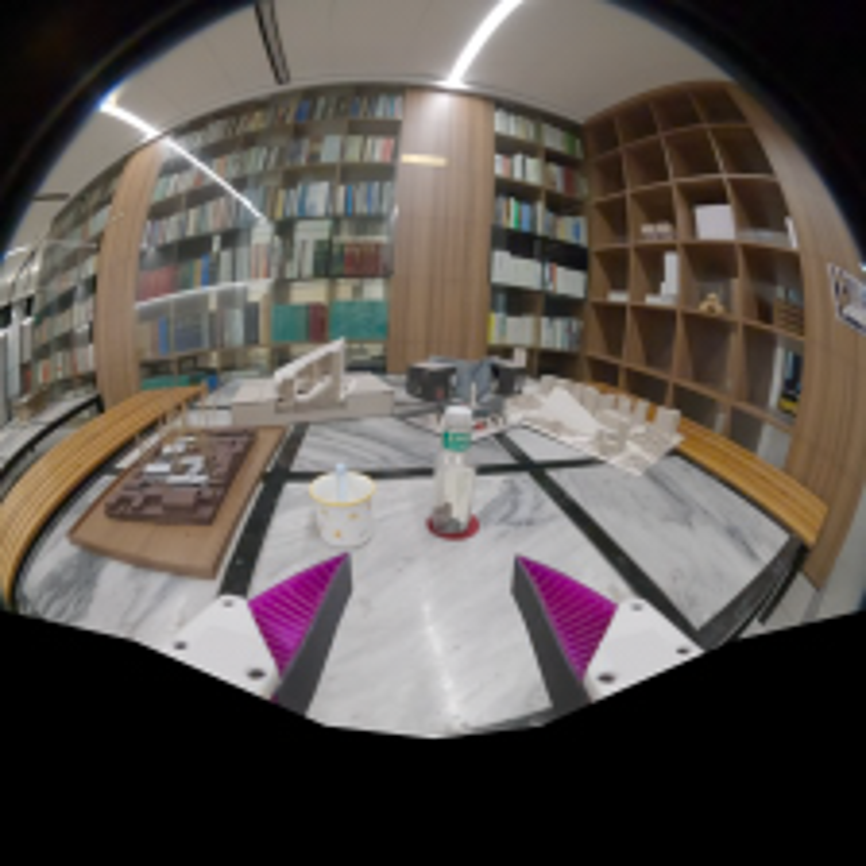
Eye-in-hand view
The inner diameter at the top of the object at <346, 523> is 3.4in.
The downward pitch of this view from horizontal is 21 deg.
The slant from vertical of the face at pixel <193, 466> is 87 deg.
